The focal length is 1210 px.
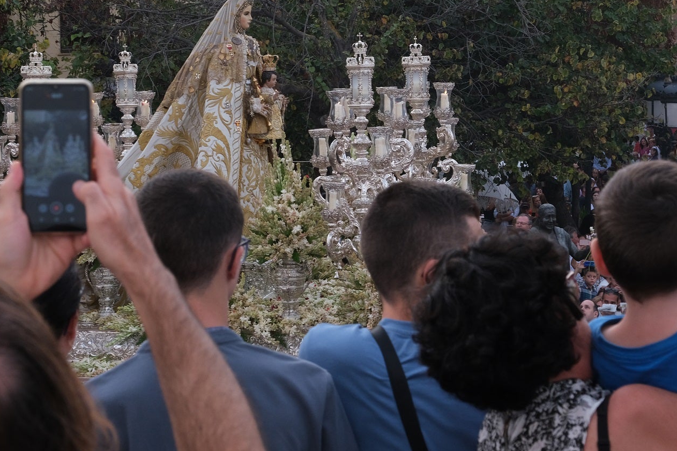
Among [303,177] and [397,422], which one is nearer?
[397,422]

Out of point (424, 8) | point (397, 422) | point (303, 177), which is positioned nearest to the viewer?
point (397, 422)

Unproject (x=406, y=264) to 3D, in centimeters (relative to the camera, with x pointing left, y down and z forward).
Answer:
(-17, 10, 299)

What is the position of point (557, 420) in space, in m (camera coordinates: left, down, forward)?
(-0.42, 0.38, 2.34)

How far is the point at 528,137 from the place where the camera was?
52.8 feet

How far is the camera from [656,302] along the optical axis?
7.98 feet

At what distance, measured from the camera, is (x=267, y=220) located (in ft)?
25.1

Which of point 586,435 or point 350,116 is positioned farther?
point 350,116

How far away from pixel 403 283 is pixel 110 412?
0.84m

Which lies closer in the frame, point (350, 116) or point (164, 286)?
point (164, 286)

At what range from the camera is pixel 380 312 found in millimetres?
6410

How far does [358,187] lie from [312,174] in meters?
8.27

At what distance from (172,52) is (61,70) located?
145 cm

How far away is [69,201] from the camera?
188 cm

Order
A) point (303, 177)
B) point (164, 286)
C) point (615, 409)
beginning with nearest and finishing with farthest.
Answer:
point (164, 286) → point (615, 409) → point (303, 177)

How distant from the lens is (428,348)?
245cm

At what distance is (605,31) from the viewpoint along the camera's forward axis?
18496 mm

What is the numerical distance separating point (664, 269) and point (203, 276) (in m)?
0.98

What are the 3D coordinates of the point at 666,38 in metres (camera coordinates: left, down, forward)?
(-5.62, -3.21, 20.51)

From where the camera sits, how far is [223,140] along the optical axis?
8.26 m

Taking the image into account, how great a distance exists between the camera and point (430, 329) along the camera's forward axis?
245cm

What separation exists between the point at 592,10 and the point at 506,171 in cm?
314

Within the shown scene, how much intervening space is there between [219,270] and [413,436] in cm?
56
